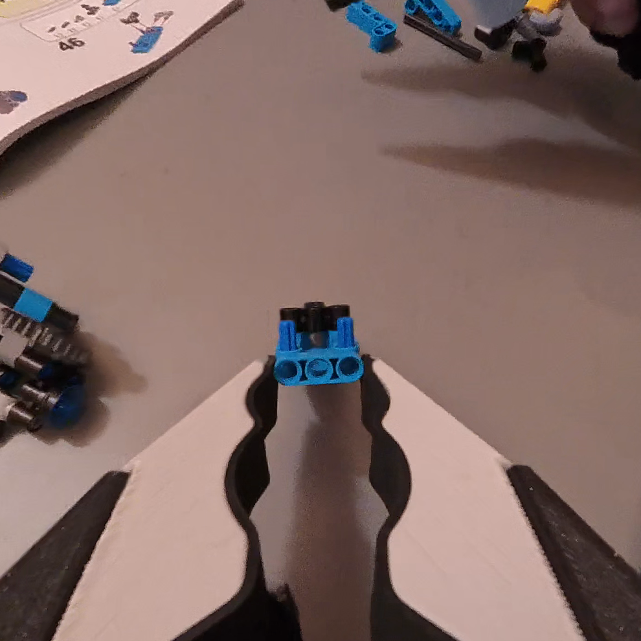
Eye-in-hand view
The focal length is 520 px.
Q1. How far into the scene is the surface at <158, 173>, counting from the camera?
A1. around 24 cm

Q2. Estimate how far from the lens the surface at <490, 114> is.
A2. around 28 cm

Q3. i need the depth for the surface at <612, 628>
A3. around 6 cm

